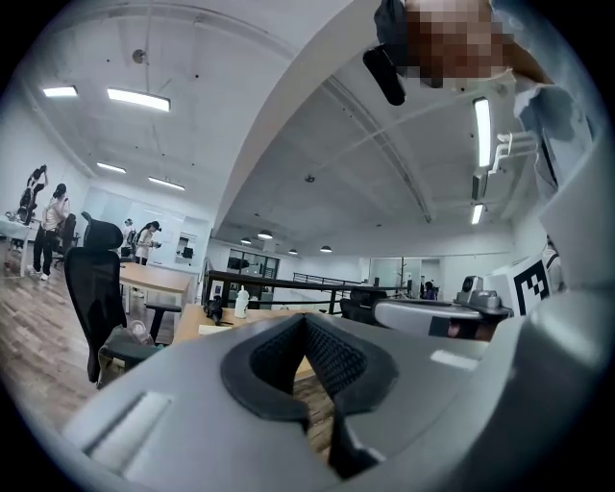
Q: What is the depth value of the spot at x=182, y=141? Give it in metres. A rough figure will do. Digits only.
A: 2.6
Q: Are the camera and the spot at x=284, y=169 separated by more than 4.3 meters?
A: No.
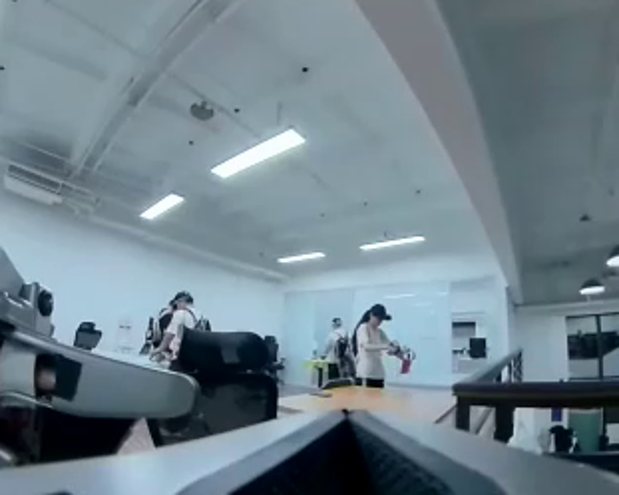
Q: What is the depth value of the spot at x=440, y=259? Give it in metres. A rough figure will do. Digits only.
A: 5.5
Q: Are the camera and the spot at x=82, y=209 separated by more than 2 meters?
A: Yes.
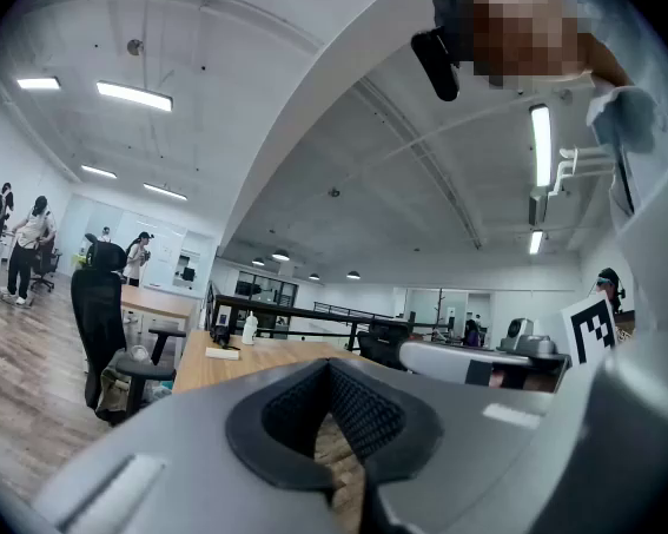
Q: What is the depth value of the spot at x=193, y=262? Give it in metres. A rough figure will do. Digits only.
A: 4.7
Q: Are the camera and the spot at x=322, y=162 separated by more than 5 meters?
A: No.
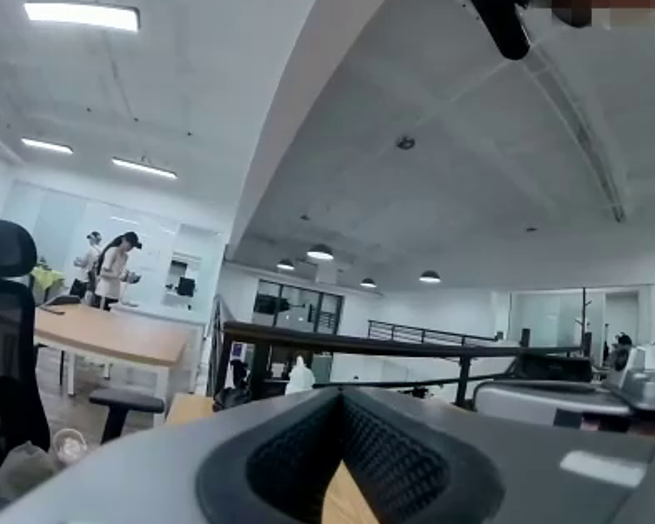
Q: What is the depth value of the spot at x=374, y=84? Give it in metres. A rough figure will do. Digits only.
A: 2.4
Q: Are the camera and the spot at x=432, y=90 separated by more than 4 meters?
A: No.
